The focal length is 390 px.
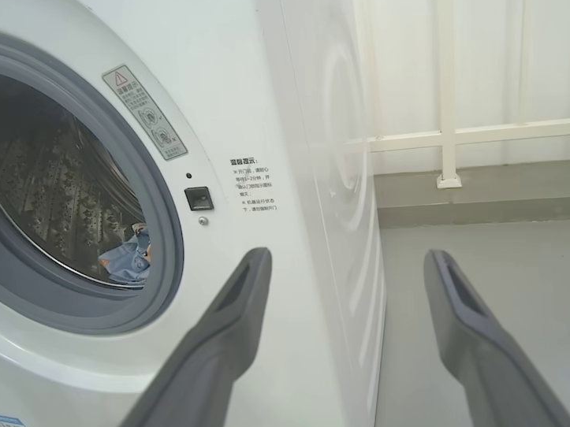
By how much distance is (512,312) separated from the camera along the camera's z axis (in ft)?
2.179

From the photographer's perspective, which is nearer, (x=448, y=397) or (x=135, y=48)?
(x=135, y=48)

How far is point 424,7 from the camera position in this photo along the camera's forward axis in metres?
0.800

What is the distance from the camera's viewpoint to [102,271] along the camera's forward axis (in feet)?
1.801

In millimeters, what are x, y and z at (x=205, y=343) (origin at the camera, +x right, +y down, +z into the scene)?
(-14, 24, 75)

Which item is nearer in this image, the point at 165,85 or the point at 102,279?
the point at 165,85

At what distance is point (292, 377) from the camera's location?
387 millimetres

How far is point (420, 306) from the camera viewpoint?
2.416 feet

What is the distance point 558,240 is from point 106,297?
0.875 meters

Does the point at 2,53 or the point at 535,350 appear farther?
the point at 535,350

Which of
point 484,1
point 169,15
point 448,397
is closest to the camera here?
point 169,15

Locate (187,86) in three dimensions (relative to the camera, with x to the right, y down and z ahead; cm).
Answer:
(-6.6, -8.8, 27.1)

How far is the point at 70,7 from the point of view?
0.281 m

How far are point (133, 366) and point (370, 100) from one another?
29.70 inches

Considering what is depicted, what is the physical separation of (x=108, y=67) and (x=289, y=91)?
0.140 m

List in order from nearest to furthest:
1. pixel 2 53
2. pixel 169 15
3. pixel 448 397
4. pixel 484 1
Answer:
pixel 169 15, pixel 2 53, pixel 448 397, pixel 484 1

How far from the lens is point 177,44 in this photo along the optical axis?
25.9 cm

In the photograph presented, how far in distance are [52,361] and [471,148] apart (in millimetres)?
986

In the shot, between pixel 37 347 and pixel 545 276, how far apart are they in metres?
0.851

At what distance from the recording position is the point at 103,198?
56.2 centimetres

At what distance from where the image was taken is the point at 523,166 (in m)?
0.965

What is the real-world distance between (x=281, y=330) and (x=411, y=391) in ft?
1.164

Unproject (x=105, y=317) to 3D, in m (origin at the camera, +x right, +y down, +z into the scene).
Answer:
(-0.195, 0.115, 0.453)
